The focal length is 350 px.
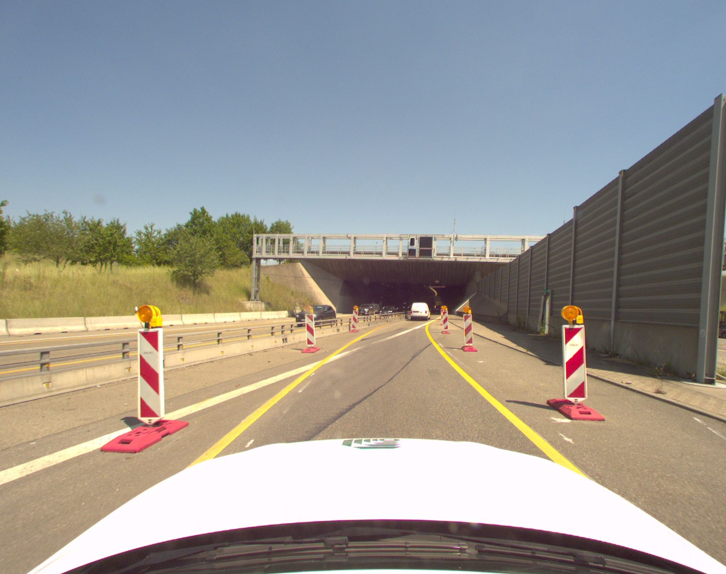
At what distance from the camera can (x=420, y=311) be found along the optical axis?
114 ft

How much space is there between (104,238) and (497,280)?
122 ft

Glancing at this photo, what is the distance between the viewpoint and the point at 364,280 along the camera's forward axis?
6281 centimetres

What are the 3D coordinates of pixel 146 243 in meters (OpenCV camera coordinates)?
(-24.47, -4.72, 40.55)

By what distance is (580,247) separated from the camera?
14.6 meters

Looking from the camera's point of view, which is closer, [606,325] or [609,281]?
[606,325]

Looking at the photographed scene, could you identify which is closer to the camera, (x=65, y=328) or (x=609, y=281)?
(x=609, y=281)

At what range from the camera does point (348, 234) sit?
39579mm

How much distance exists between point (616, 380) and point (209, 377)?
8.30m

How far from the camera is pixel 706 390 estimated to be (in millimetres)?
6302

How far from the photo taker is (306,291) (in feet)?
190

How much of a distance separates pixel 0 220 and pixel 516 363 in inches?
1222

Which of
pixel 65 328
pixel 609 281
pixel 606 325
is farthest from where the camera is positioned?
pixel 65 328

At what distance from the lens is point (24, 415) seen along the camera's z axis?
5107 mm

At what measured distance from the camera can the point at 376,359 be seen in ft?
32.9

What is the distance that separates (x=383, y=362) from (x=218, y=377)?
409 centimetres

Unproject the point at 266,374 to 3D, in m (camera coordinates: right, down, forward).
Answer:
(-2.12, 1.93, 7.75)

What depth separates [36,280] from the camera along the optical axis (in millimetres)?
24135

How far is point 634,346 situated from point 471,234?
28266mm

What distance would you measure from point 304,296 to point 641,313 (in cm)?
4976

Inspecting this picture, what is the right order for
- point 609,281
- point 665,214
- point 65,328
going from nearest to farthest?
point 665,214
point 609,281
point 65,328

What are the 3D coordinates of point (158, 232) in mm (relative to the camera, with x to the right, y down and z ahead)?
(-23952, -6252, 42032)

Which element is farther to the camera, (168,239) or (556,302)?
(168,239)
